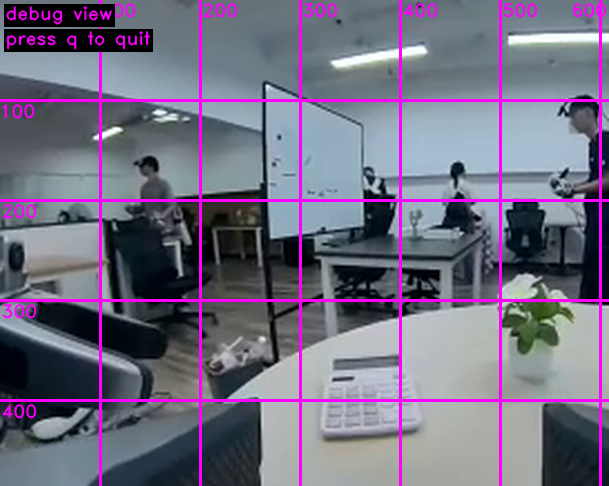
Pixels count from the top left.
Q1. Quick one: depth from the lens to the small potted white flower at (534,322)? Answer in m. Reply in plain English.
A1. Relative to the camera, the small potted white flower at (534,322) sits at a depth of 0.38 m.

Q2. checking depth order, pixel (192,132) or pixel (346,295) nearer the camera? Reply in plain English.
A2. Between pixel (192,132) and pixel (346,295), the lens is nearest to pixel (346,295).

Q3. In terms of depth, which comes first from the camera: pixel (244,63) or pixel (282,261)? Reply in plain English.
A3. Of pixel (244,63) and pixel (282,261), the one in front from the camera's view is pixel (244,63).

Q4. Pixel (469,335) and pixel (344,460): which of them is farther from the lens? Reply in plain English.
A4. Depth comparison of pixel (469,335) and pixel (344,460): the farther is pixel (469,335).

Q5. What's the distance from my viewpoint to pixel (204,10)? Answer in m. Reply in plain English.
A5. The distance between the lens and pixel (204,10) is 3.90 m.

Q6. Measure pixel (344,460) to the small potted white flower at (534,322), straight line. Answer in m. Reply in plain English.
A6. Measured in 3D, the distance from pixel (344,460) to the small potted white flower at (534,322) is 0.30 m.

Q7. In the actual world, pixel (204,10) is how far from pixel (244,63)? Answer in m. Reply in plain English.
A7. Taking depth into account, pixel (204,10) and pixel (244,63) are 0.94 m apart.

